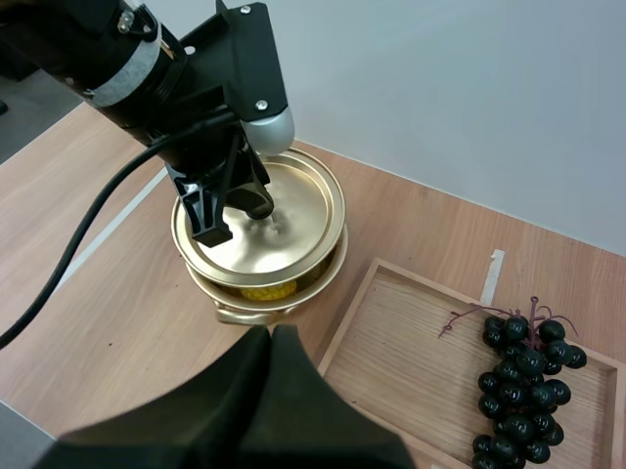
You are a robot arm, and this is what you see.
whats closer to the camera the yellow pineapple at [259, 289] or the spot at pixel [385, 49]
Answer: It looks like the yellow pineapple at [259, 289] is nearer.
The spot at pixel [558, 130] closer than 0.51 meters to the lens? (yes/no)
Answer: Yes
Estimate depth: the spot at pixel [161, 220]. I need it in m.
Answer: Estimated at 0.487 meters.
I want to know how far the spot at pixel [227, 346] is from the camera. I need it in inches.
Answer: It's 15.6 inches away.
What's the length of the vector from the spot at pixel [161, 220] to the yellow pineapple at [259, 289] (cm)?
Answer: It comes to 22.1 centimeters.
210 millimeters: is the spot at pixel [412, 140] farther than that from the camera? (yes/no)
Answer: Yes
